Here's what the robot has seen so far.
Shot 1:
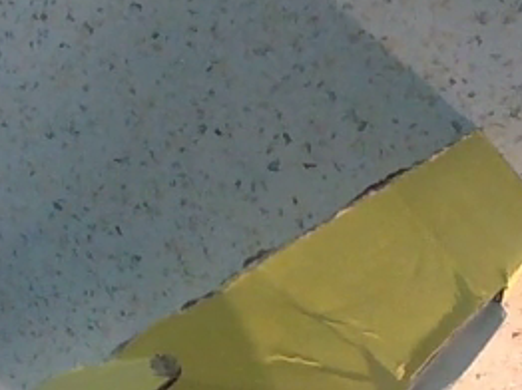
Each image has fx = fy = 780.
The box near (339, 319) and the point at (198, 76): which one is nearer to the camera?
the box near (339, 319)

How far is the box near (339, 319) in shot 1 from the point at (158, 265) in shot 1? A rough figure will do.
16 cm

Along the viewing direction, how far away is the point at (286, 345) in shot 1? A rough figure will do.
11 cm

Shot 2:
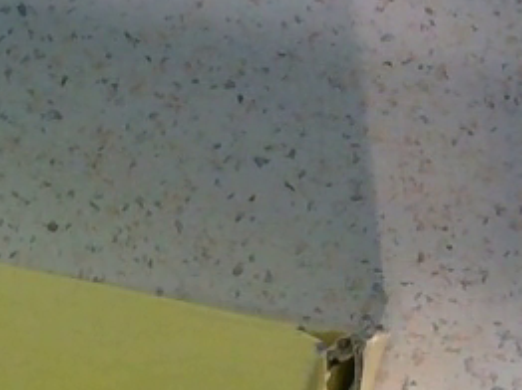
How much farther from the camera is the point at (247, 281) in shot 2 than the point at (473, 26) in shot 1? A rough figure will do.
5 cm

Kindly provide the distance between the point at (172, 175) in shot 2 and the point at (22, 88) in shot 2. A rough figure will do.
6 cm

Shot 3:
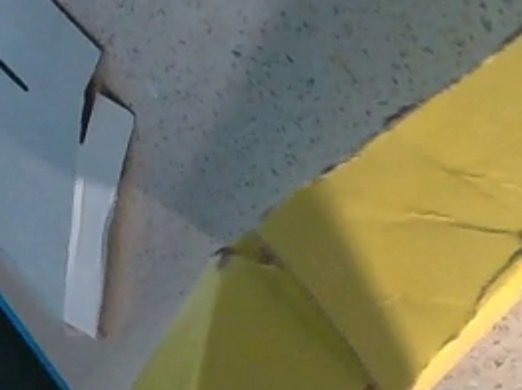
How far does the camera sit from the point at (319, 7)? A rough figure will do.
26 cm

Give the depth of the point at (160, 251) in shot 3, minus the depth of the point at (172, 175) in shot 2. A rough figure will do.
20 cm

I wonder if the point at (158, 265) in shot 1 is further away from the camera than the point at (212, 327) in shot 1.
yes

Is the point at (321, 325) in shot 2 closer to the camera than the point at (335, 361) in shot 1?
no

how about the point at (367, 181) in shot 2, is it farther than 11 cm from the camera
yes

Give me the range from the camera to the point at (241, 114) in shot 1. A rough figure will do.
23 cm

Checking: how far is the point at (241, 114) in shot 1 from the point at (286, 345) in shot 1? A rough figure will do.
13 cm

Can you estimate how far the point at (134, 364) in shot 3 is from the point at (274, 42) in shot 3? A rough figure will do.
35 cm

